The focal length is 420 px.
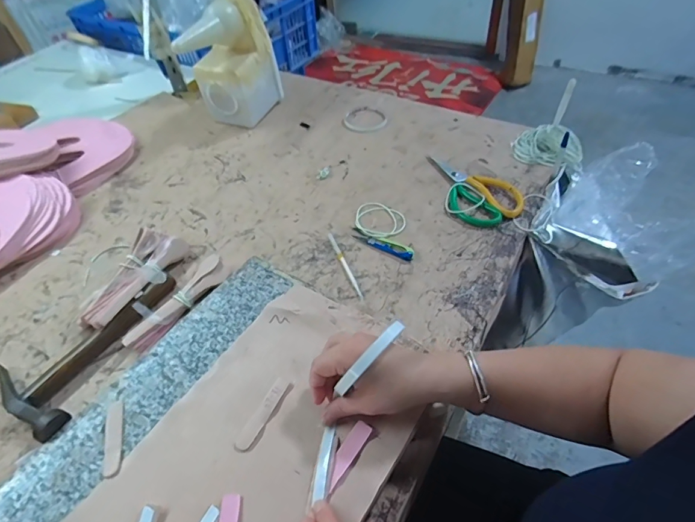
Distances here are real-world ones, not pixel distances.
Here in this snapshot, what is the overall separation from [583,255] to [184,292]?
534 mm

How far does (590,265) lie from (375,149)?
0.389 metres

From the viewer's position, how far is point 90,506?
37.7 centimetres

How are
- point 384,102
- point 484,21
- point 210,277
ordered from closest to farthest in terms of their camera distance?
point 210,277
point 384,102
point 484,21

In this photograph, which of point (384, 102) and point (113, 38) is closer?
point (384, 102)

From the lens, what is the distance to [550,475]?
1.820 ft

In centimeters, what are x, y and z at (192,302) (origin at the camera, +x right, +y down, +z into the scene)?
(-19.9, 5.4, 53.8)

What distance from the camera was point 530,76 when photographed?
2.349 m

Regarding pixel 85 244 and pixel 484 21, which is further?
pixel 484 21

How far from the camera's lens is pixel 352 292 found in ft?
1.785

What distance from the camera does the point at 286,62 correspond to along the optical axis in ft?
3.697

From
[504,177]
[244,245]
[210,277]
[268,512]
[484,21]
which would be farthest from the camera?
[484,21]

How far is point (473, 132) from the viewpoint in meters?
0.762

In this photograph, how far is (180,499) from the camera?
37.7cm

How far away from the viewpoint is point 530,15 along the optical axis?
2067 mm

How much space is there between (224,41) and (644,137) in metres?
1.880

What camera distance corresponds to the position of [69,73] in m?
0.977

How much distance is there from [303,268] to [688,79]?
224.2 cm

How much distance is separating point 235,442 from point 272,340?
11.6cm

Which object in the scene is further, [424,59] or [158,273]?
[424,59]

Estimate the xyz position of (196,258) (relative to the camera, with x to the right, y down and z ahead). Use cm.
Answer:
(-21.8, -0.3, 60.2)

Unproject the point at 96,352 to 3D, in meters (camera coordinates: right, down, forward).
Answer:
(-0.300, 0.109, 0.501)

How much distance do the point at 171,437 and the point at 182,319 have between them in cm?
14.1
